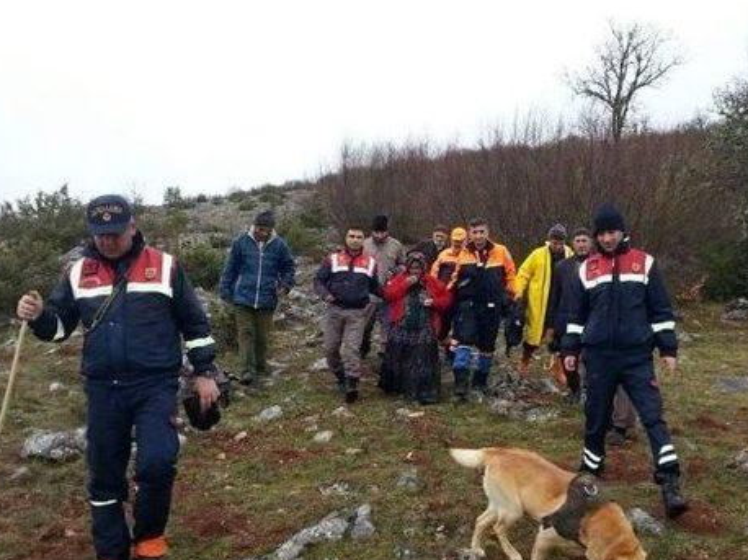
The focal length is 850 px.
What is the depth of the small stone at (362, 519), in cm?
564.1
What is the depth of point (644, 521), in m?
5.633
